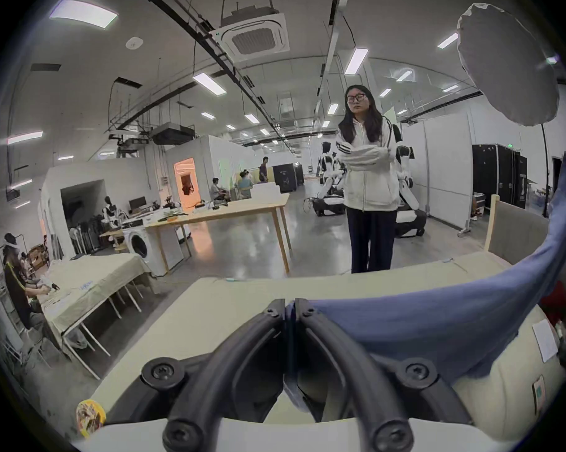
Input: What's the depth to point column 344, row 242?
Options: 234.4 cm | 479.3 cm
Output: 234.4 cm
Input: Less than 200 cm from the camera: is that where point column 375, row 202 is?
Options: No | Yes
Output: Yes
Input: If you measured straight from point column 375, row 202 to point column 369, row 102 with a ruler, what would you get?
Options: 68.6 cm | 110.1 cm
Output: 68.6 cm
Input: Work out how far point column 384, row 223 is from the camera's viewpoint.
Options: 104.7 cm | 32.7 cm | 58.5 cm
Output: 104.7 cm
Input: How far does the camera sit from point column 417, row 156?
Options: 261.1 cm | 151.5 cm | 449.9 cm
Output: 261.1 cm
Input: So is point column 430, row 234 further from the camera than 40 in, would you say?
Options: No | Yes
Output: Yes
